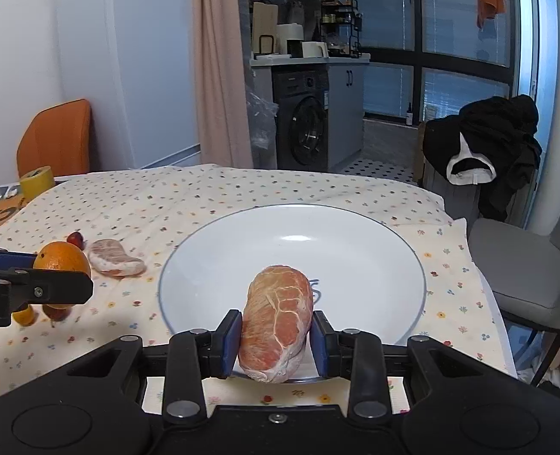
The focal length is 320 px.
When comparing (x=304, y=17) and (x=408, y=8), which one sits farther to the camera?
(x=304, y=17)

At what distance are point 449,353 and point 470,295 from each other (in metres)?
0.214

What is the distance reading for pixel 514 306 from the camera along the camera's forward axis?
0.646 meters

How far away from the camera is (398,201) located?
41.8 centimetres

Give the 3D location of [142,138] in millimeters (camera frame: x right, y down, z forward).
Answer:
(-486, -319, 1031)

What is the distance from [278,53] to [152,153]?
112.6cm

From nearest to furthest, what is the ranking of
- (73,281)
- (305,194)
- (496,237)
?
(73,281)
(305,194)
(496,237)

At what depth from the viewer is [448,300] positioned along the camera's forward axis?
0.245m

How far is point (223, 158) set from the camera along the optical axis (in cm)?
132.1

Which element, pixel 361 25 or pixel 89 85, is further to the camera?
pixel 361 25

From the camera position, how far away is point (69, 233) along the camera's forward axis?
38.1 cm

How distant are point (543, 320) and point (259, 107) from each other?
142.0 centimetres

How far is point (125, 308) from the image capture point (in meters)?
0.256

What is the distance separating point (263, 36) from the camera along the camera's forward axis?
150.7cm

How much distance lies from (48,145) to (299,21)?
2.153 m

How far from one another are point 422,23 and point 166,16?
2.069m

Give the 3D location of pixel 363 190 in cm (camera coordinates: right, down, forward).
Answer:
(11.8, -5.3, 44.0)

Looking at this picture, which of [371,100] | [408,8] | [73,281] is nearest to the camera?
[73,281]

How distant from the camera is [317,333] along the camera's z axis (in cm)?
11.6

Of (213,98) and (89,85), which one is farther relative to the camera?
(213,98)

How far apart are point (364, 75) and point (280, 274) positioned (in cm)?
280.4

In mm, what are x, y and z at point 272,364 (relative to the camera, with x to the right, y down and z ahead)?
(-3, 54, 119)

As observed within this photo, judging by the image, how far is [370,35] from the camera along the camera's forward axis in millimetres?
2315
